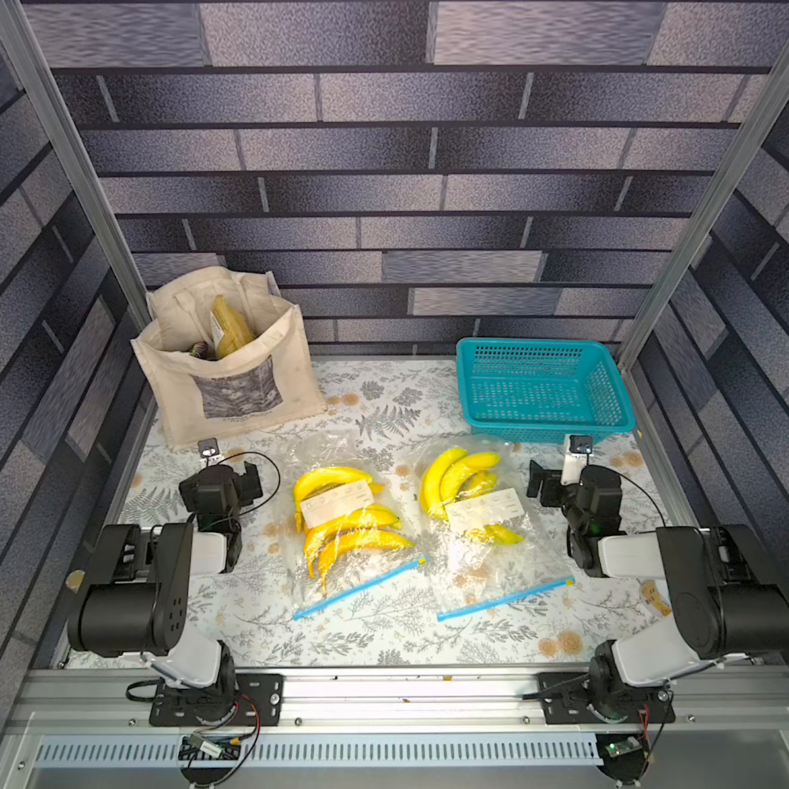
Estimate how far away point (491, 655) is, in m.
0.798
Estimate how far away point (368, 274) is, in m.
1.091
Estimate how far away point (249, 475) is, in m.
0.904
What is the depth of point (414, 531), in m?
0.936
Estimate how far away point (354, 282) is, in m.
1.107
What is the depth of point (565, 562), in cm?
90.3
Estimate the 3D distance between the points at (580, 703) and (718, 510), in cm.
48.0
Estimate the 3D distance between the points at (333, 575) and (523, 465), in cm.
46.3
